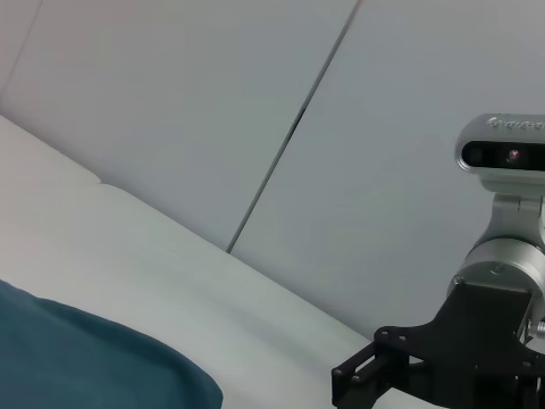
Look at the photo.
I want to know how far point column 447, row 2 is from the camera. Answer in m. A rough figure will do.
Estimated at 0.81m.
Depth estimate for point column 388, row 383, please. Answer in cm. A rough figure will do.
I'd say 41cm.
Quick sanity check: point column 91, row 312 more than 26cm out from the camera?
Yep
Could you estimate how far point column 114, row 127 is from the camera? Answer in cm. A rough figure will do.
Somewhere near 92cm.
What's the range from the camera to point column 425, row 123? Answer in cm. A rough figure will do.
Estimated at 83cm.
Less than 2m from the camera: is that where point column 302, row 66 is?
Yep
